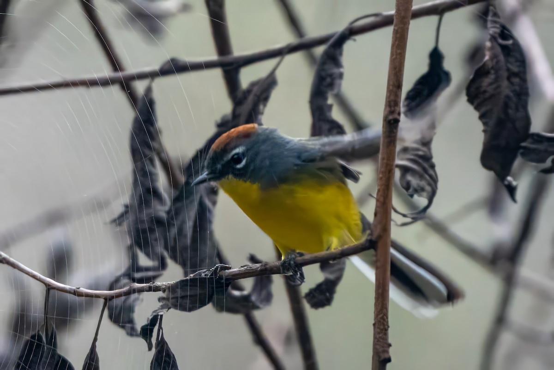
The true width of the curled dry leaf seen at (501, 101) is 24 mm.
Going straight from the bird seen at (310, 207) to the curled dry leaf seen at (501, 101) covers 85 mm.
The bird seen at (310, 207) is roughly 50 mm across.
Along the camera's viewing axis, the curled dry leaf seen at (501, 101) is 229 mm out.
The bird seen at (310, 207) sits 238 mm from the camera.
